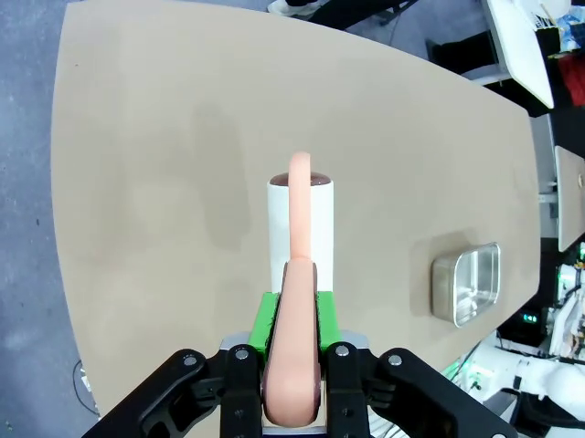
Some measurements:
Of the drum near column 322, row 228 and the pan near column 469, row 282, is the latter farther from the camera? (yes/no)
Yes

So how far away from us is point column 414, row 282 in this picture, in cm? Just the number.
50.2

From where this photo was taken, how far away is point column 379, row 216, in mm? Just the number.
459

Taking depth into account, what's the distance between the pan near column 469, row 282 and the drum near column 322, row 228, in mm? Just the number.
536

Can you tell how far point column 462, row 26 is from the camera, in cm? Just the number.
221.9

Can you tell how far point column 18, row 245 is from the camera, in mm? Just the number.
829

